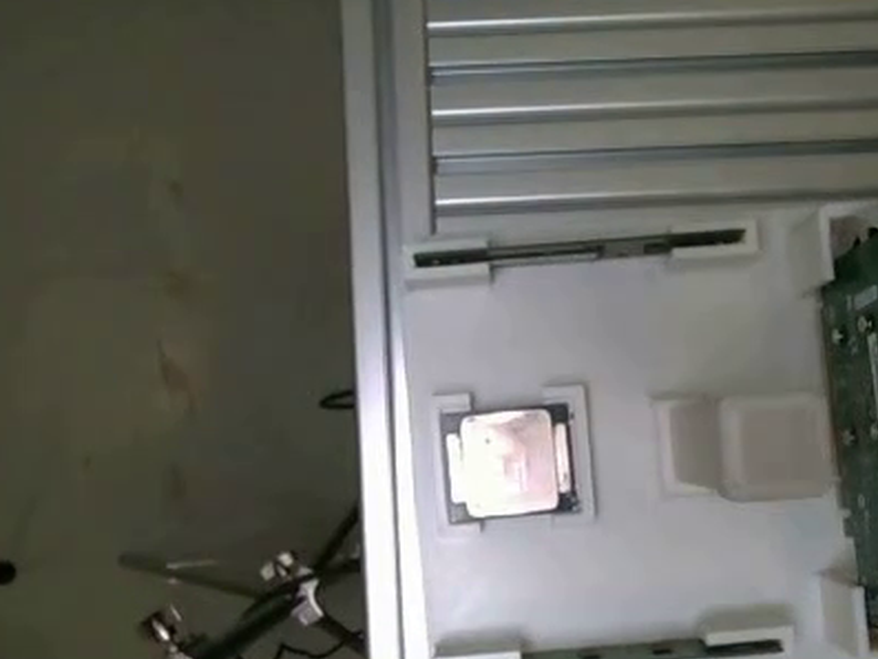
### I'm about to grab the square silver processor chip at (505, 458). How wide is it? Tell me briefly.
The real-world width of the square silver processor chip at (505, 458) is close to 5.1 centimetres.

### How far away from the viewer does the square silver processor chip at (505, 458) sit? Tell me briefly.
Measured from the camera, the square silver processor chip at (505, 458) is 35.3 centimetres away.

